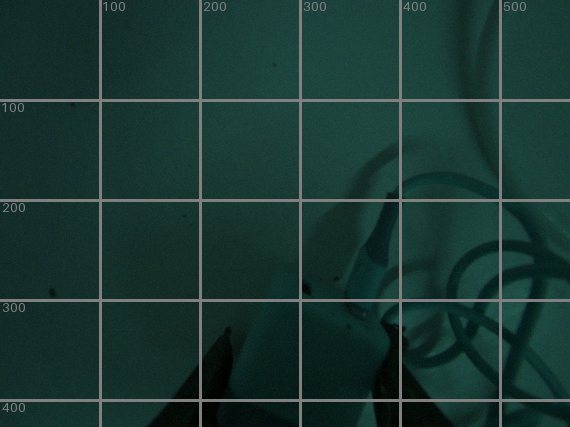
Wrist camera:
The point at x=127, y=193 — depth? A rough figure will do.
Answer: About 0.09 metres
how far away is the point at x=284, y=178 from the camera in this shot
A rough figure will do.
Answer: About 0.08 metres
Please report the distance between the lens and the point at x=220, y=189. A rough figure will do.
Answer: About 0.08 metres
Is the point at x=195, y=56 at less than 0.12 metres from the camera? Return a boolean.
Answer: True
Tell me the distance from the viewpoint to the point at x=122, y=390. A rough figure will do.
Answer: About 0.10 metres
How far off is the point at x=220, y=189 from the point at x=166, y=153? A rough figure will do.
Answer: About 0.02 metres
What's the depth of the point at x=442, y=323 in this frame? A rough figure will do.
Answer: About 0.08 metres
